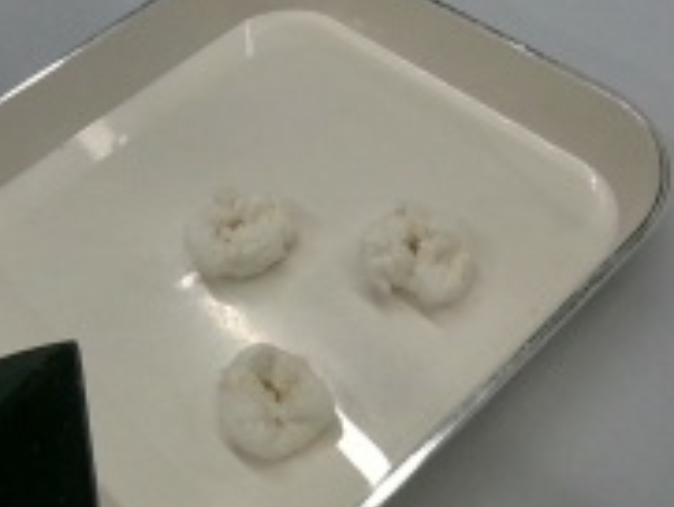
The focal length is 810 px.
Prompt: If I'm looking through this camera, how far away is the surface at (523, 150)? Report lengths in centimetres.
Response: 20.0 centimetres from the camera.

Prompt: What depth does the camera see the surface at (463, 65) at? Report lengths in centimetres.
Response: Its depth is about 21.2 centimetres.

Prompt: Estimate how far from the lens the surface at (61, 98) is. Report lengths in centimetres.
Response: 22.7 centimetres.

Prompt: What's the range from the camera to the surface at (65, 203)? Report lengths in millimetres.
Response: Looks like 216 millimetres.

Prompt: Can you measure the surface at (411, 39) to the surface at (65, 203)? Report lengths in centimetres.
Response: 10.1 centimetres

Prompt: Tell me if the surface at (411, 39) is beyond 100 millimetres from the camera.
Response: Yes.

